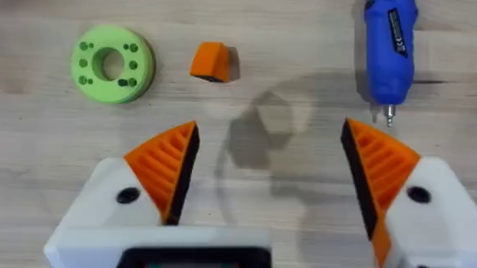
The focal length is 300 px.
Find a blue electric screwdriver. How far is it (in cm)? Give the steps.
Position in the image: (391, 11)
Edges: (367, 48), (412, 46)
Apparent size = √((412 - 367)² + (48 - 46)²) = 45 px
Physical size ≈ 4.4 cm
Depth = focal length × physical size / apparent size = 300 × 4.4 / 45 = 29.3 cm
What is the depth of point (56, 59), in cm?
36.3
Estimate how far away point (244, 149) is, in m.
0.358
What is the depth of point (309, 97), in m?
0.352
